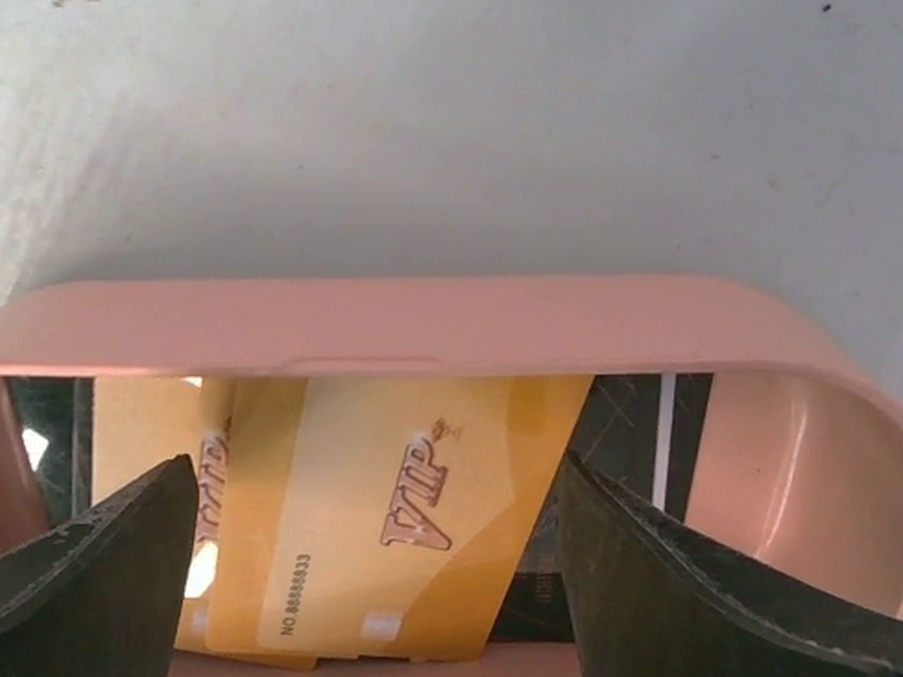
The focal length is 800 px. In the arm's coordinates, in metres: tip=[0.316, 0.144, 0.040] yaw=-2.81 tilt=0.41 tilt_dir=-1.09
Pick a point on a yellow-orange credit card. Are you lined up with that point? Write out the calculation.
Yellow-orange credit card: pixel (388, 469)
Going straight down, the gripper lands at: (376, 451)
Error right in the image ≈ 0.003 m
Error up in the image ≈ -0.004 m
Image right, in the arm's axes = (cos(yaw), sin(yaw)) = (cos(-2.81), sin(-2.81)) = (-0.946, -0.326)
Image up, in the arm's axes = (-sin(yaw), cos(yaw)) = (0.326, -0.946)
Move = error right × image right + error up × image up = 0.003 × (-0.946, -0.326) + (-0.004) × (0.326, -0.946) = (-0.004, 0.003) m
Target = tip + move = (0.316, 0.144) + (-0.004, 0.003) = (0.312, 0.147) m
Distance to move = √((-0.004)² + 0.003²) = 0.005 m
Lined up (within 0.02 m)? 0.005 < 0.02, so yes
